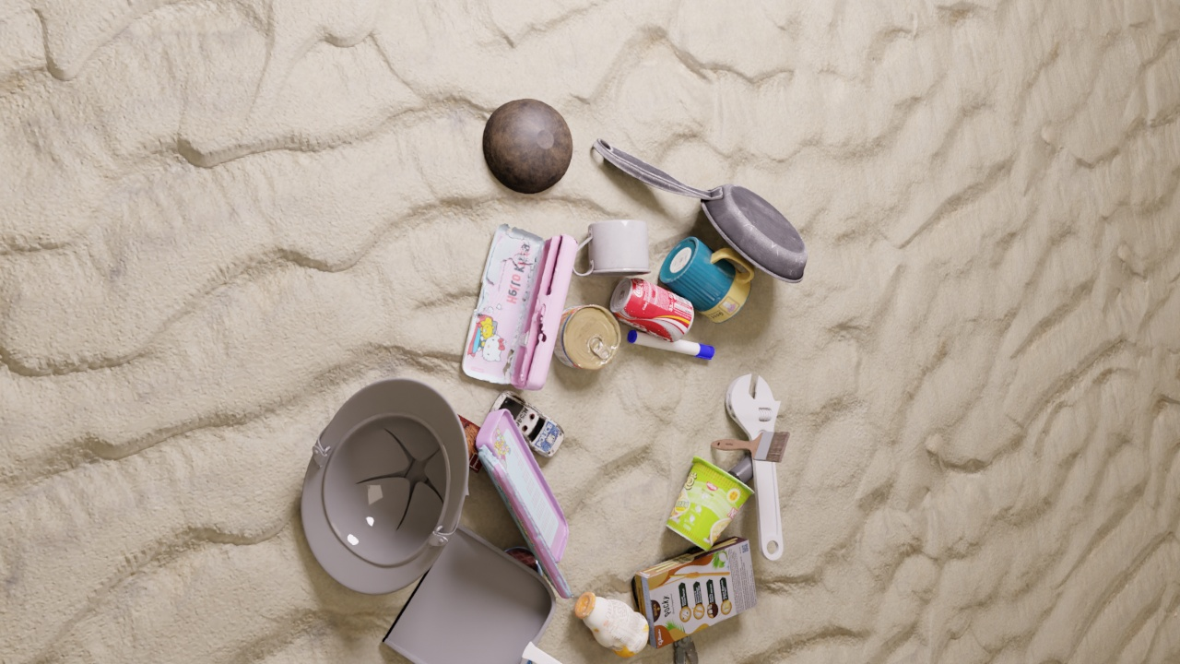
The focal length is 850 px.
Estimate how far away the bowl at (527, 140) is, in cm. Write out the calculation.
Opposite edges: (527, 98), (527, 194)
Actual span ≈ 12.1 cm
Apparent span = 194 - 98 = 96 px
Distance from the camera = focal length * actual span / apparent span = 850 * 12.1 / 96 = 107.1 cm
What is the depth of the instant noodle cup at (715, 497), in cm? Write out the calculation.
Opposite edges: (728, 472), (685, 539)
Actual span ≈ 11.4 cm
Apparent span = sqrt((728 - 685)^2 + (539 - 472)^2) = 80 px
Distance from the camera = focal length * actual span / apparent span = 850 * 11.4 / 80 = 121.1 cm
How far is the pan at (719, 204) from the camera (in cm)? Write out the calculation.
Opposite edges: (598, 140), (799, 281)
Actual span ≈ 34.3 cm
Apparent span = sqrt((799 - 598)^2 + (281 - 140)^2) = 246 px
Distance from the camera = focal length * actual span / apparent span = 850 * 34.3 / 246 = 118.5 cm
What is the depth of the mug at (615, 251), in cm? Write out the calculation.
Opposite edges: (577, 247), (648, 247)
Actual span ≈ 9.4 cm
Apparent span = 648 - 577 = 71 px
Distance from the camera = focal length * actual span / apparent span = 850 * 9.4 / 71 = 112.5 cm
